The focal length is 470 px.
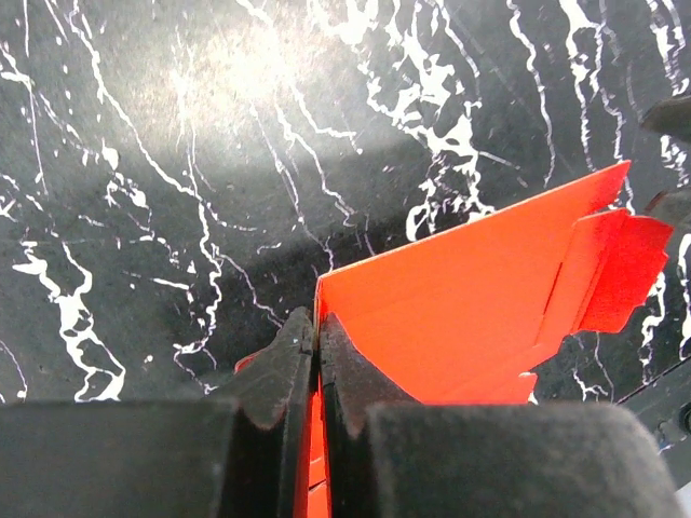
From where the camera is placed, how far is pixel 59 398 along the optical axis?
0.733 feet

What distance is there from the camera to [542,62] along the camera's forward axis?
274mm

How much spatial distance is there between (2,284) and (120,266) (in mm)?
51

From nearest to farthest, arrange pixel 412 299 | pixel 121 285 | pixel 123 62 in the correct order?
pixel 412 299 < pixel 123 62 < pixel 121 285

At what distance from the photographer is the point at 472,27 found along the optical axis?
10.03 inches

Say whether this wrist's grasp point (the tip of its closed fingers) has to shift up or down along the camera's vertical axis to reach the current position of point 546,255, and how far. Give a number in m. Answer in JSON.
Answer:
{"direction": "up", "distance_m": 0.021}

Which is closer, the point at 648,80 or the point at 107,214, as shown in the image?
the point at 107,214

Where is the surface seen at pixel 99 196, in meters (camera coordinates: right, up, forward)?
(-0.114, 0.029, 0.210)

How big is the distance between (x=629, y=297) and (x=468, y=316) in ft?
0.31

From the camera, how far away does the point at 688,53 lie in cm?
30.9

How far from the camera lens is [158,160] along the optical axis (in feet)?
0.71

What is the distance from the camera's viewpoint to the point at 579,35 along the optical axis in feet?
0.91

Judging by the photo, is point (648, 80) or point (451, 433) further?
point (648, 80)

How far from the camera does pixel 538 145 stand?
28.6 cm

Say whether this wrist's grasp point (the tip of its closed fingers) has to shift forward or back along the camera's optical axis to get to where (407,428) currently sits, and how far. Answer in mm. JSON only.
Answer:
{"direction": "back", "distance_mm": 116}

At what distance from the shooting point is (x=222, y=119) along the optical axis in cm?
22.2

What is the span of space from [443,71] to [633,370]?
270mm

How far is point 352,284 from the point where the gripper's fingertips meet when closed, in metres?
0.02

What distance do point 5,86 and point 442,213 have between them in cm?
22.1

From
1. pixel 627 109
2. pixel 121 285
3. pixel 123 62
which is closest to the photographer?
pixel 123 62

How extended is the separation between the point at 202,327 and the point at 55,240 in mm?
81

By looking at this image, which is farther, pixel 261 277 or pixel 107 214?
pixel 261 277

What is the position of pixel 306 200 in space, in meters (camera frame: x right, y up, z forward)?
(-0.021, 0.031, 0.244)

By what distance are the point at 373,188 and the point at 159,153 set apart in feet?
0.36

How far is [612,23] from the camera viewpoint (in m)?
0.28

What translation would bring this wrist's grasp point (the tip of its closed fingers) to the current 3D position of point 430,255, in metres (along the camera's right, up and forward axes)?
(0.040, 0.020, 0.020)

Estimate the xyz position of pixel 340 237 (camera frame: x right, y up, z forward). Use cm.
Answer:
(-0.3, 1.1, 25.6)
